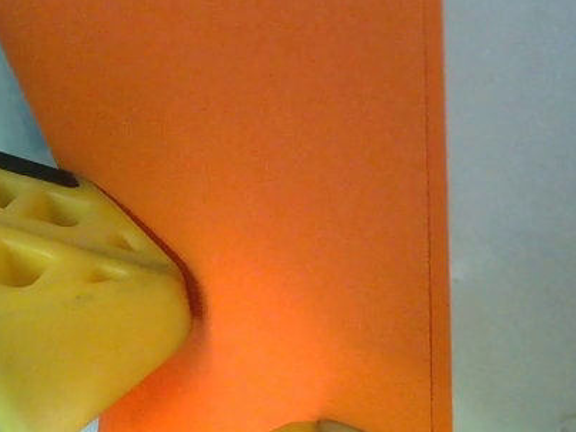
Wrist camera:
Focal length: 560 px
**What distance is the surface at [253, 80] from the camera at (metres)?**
From the lens, the surface at [253, 80] is about 0.078 m away.

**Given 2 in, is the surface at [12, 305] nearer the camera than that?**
no

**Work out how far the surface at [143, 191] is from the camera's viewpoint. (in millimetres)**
The z-distance from the camera to the surface at [143, 191] is 111 mm.

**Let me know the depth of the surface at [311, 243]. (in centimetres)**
From where the picture was taken, the surface at [311, 243] is about 7.9 cm away.

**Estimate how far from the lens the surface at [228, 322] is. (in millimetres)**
The surface at [228, 322] has a depth from the camera of 102 mm.

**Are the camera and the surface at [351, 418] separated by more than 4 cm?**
yes

